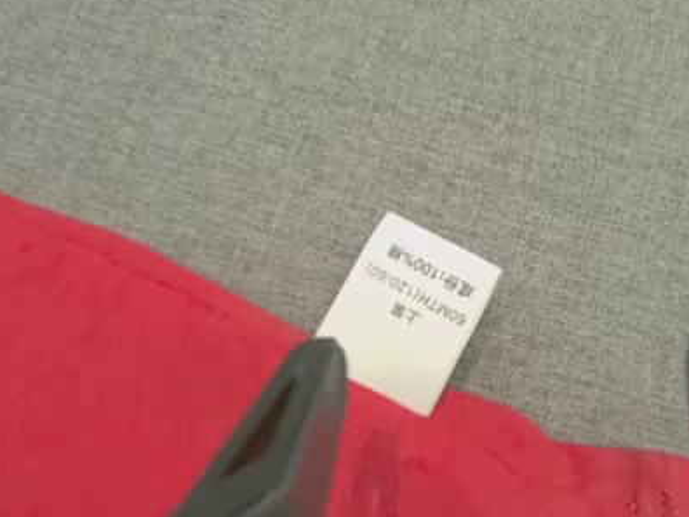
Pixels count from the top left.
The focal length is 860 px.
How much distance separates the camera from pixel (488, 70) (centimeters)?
Around 19.8 cm
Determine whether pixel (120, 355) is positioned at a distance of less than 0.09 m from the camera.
No
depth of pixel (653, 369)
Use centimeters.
Around 17.5 cm
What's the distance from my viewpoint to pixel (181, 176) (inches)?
Around 7.7 in
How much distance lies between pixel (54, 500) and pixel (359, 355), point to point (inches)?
Around 2.6 in
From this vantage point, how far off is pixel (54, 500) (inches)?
Around 6.9 in
